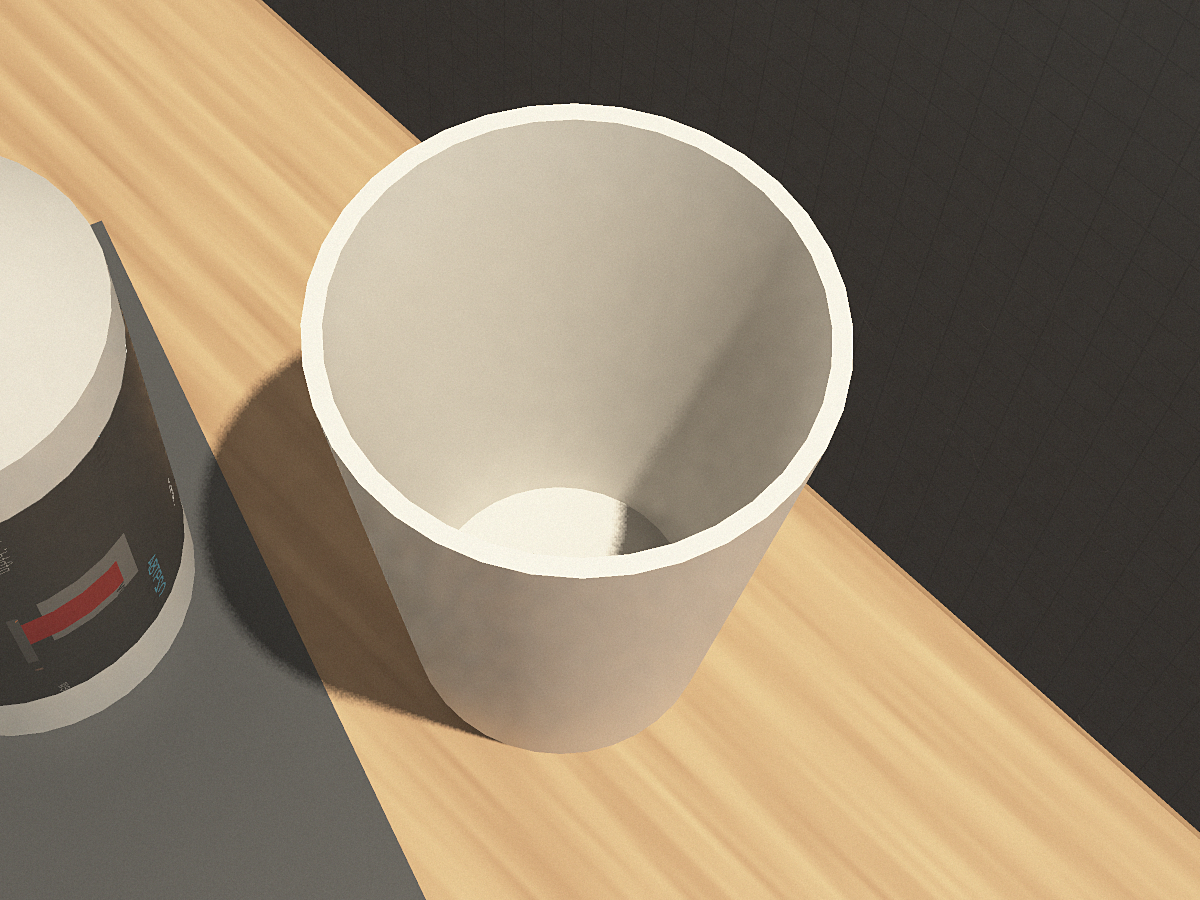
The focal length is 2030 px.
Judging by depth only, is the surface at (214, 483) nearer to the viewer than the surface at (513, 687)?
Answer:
nope
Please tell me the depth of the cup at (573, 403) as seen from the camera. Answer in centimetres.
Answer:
approx. 36.5 cm
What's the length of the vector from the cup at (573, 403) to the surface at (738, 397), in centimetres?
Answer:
approx. 4.1 cm
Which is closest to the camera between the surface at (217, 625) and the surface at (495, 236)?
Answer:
the surface at (495, 236)
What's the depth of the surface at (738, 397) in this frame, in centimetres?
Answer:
approx. 33.4 cm
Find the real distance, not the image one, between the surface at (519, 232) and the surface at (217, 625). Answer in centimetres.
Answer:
approx. 10.2 cm
